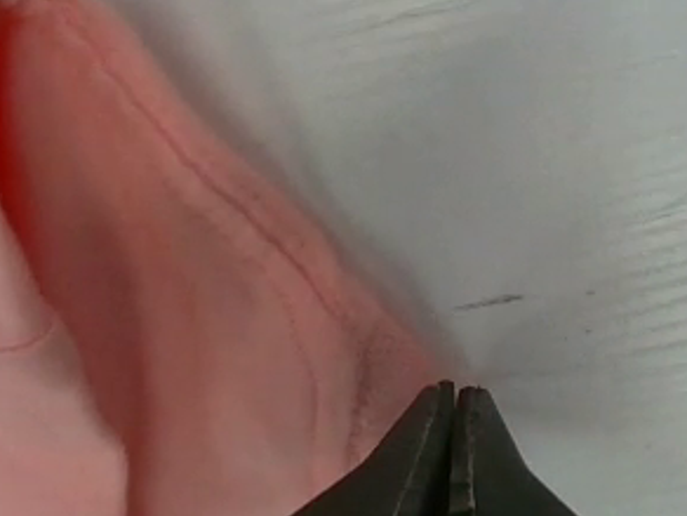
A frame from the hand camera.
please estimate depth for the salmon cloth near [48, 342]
15.5 cm

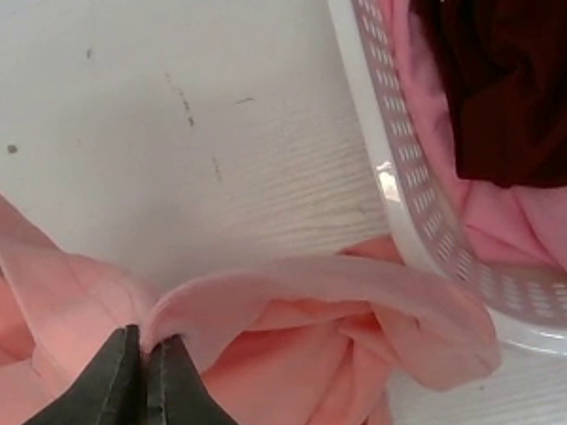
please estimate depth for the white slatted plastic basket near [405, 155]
33.2 cm

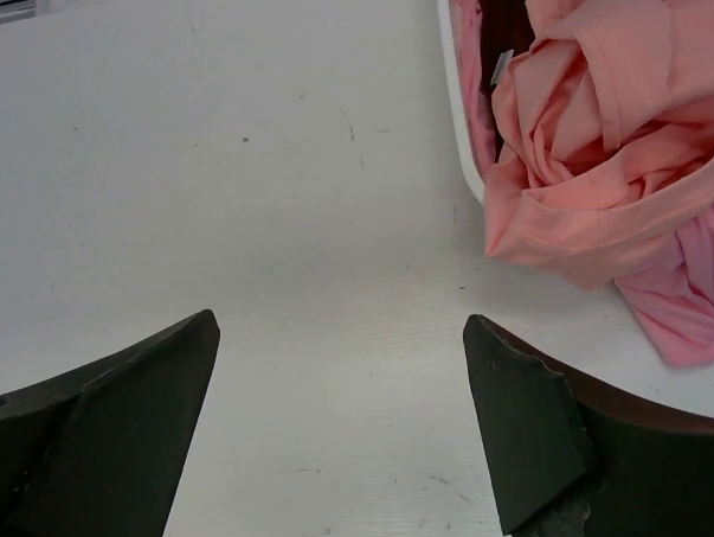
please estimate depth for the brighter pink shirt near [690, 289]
34.5 cm

